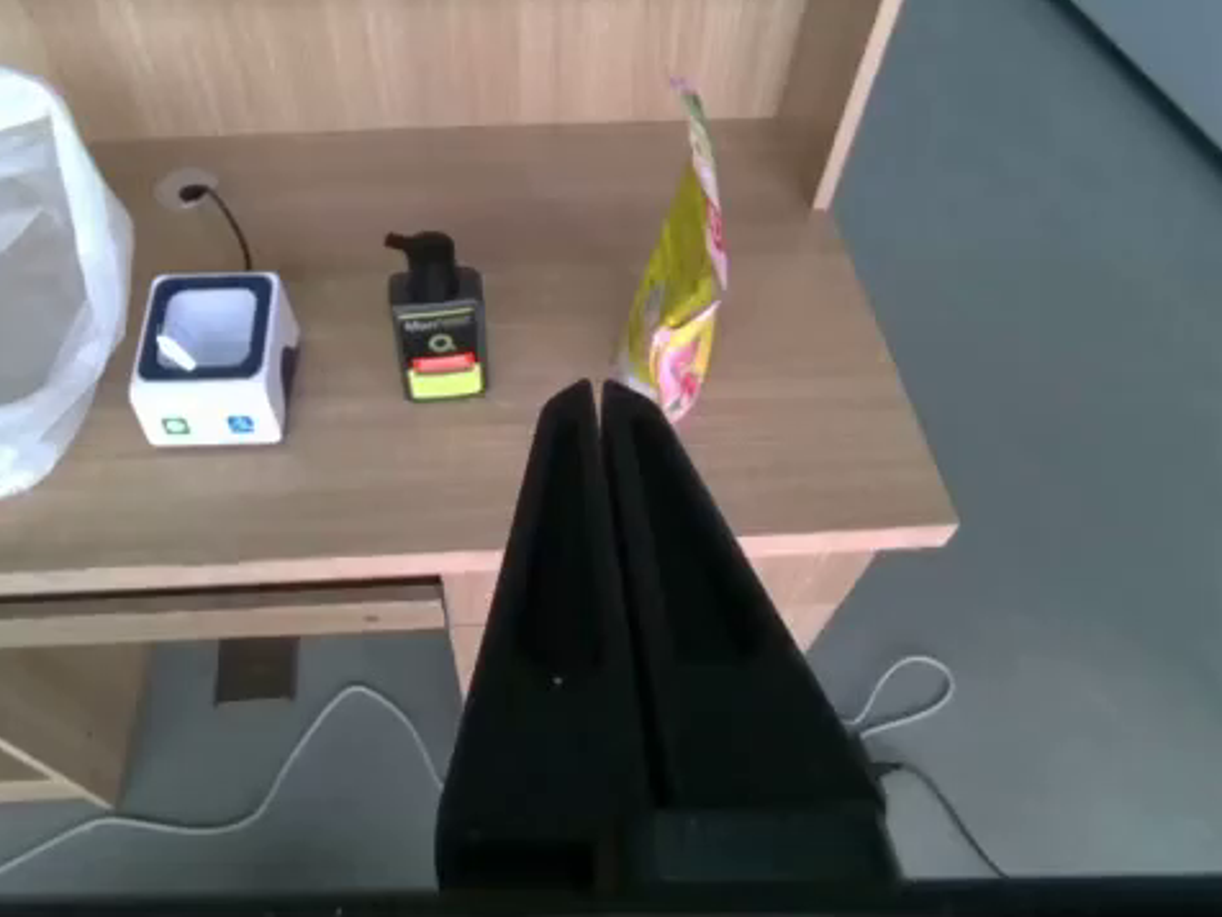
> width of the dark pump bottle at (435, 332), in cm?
Around 6.1 cm.
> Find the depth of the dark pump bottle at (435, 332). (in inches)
Around 22.4 in.
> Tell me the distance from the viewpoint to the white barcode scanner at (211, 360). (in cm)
Around 58.2 cm.
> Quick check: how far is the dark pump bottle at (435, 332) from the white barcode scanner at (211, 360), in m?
Around 0.157 m.
